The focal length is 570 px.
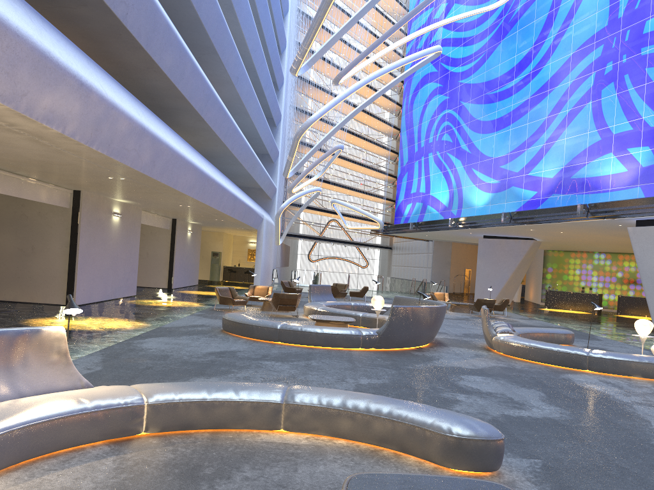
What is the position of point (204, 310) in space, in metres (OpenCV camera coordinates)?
(-3.91, 1.48, 18.12)

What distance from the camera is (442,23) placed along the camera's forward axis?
2476 centimetres

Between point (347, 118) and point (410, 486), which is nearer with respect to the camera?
point (410, 486)

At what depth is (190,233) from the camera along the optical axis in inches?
1194

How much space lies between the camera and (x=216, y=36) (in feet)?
59.3

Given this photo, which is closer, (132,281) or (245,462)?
(245,462)

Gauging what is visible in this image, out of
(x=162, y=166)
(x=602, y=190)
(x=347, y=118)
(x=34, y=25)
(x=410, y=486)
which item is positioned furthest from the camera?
(x=347, y=118)

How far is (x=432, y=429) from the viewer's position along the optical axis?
5128mm

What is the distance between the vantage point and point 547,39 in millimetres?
27008

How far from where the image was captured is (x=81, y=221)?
55.1 feet

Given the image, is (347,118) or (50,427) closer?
(50,427)

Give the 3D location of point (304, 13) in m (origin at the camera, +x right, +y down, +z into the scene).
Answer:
(-1.80, -20.51, 46.28)

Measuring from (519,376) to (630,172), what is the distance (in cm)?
1530

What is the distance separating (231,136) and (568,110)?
15.0 m

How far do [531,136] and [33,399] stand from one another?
27.0 m

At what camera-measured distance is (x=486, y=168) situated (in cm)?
3117

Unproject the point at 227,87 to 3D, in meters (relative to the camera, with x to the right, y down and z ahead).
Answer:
(-4.35, -7.78, 24.81)

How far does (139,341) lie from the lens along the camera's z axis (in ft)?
36.3

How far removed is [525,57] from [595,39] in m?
4.81

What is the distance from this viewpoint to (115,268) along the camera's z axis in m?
19.8

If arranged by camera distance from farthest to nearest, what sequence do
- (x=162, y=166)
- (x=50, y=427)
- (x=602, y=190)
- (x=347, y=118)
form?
(x=347, y=118) → (x=602, y=190) → (x=162, y=166) → (x=50, y=427)

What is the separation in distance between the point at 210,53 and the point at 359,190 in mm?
35131

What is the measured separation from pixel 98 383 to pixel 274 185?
31562mm
